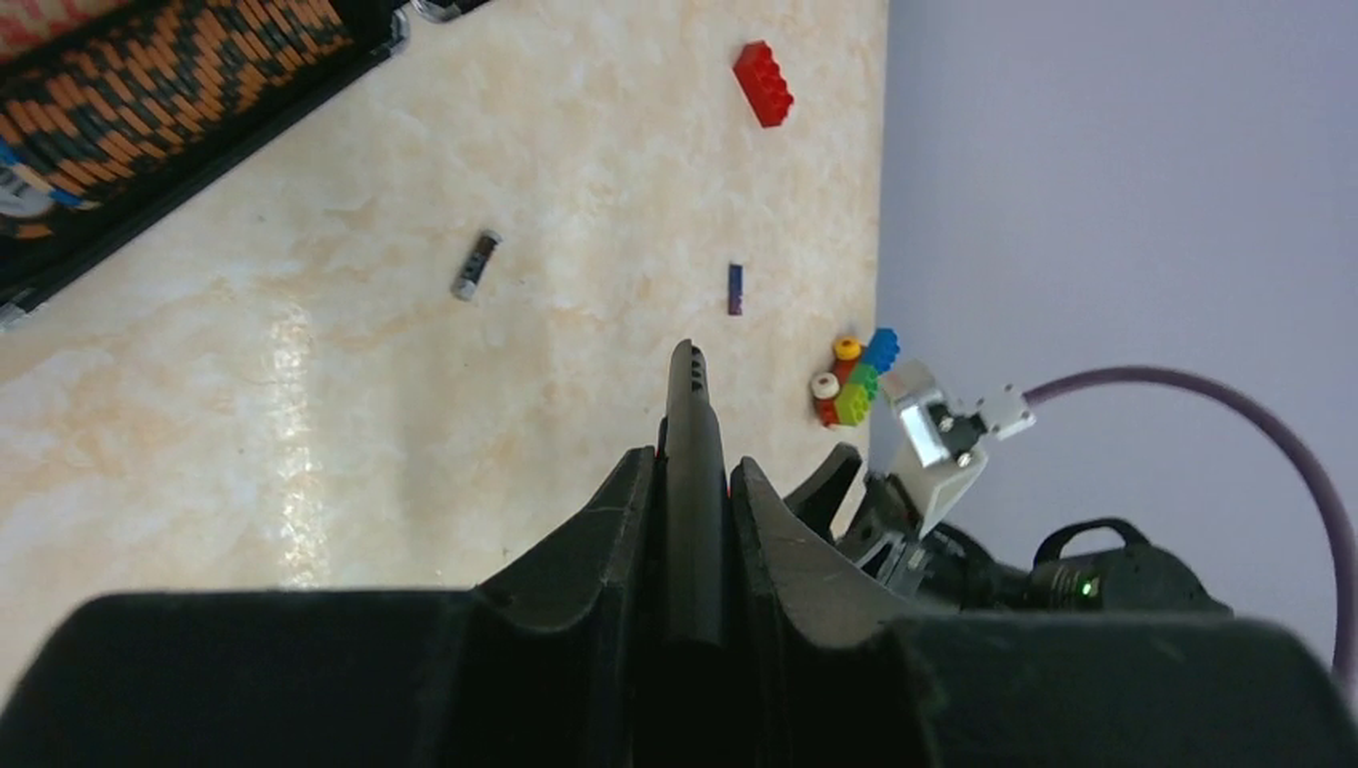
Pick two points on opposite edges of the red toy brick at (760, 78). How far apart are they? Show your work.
Physical size ≈ 7.1 cm
Edge pixels: (745, 46), (782, 124)
Size in pixels = √((782 − 745)² + (124 − 46)²) = 86 px
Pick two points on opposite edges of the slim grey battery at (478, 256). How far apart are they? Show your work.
Physical size ≈ 4.4 cm
Edge pixels: (458, 298), (491, 231)
Size in pixels = √((491 − 458)² + (298 − 231)²) = 75 px
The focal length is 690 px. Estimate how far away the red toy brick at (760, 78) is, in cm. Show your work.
Distance from the camera = focal length × physical size / size in pixels = 690 × 7.1 / 86 = 57.0 cm
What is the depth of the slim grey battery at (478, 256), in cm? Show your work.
Distance from the camera = focal length × physical size / size in pixels = 690 × 4.4 / 75 = 40.5 cm
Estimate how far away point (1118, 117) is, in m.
0.736
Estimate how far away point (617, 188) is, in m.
0.475
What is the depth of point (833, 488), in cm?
37.1
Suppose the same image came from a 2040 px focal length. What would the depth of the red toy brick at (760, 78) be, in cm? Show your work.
Distance from the camera = focal length × physical size / size in pixels = 2040 × 7.1 / 86 = 168.4 cm
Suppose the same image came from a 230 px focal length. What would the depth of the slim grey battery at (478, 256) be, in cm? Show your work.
Distance from the camera = focal length × physical size / size in pixels = 230 × 4.4 / 75 = 13.5 cm
